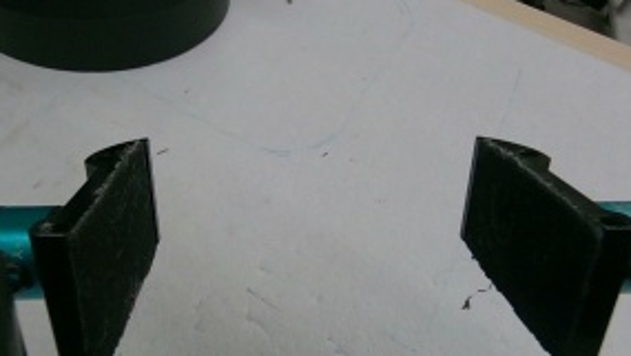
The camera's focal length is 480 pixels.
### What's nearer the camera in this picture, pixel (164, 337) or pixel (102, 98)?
Pixel (164, 337).

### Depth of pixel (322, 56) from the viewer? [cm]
27.4 cm.

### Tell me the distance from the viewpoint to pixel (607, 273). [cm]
7.7 cm.

